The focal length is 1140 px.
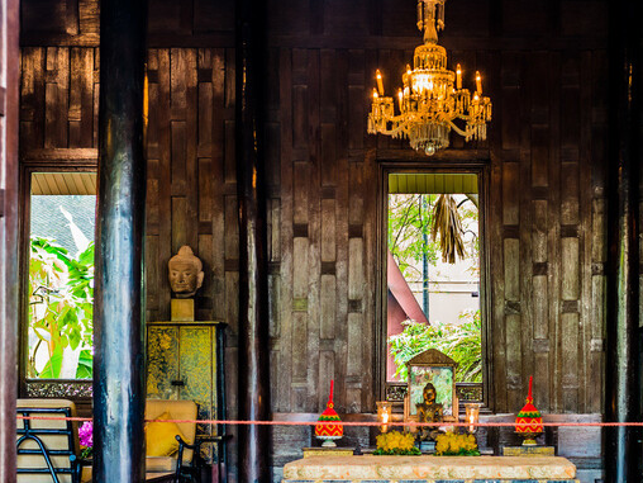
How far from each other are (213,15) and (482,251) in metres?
3.39

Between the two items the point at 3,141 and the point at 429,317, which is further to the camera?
the point at 429,317

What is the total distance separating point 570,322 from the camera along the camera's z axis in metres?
10.4

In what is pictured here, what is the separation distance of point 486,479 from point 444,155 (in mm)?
4314

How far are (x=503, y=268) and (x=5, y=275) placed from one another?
22.1 feet

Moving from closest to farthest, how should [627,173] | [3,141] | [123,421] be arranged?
[3,141] → [123,421] → [627,173]

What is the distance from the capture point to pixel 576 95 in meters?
10.6

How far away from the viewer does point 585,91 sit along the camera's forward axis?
34.8 feet

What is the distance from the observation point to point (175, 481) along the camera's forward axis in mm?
9004

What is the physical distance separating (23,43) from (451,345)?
493 cm

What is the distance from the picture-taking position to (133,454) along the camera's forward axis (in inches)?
274

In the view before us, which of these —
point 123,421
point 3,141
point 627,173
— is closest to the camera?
point 3,141

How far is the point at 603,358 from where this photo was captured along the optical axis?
10.3 meters

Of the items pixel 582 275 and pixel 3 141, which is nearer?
pixel 3 141

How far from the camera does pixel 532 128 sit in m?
10.6

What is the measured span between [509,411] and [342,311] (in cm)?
181

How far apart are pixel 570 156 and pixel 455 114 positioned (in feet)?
8.62

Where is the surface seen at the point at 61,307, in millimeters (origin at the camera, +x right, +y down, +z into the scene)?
(-2447, 626, 11034)

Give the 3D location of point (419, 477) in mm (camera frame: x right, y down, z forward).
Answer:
(611, 1470, 7046)

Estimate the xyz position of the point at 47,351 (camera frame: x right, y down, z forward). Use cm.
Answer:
(-257, 104, 1098)

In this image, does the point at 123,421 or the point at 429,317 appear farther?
the point at 429,317

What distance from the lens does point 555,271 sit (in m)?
10.5

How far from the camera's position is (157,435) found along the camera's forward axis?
31.7ft
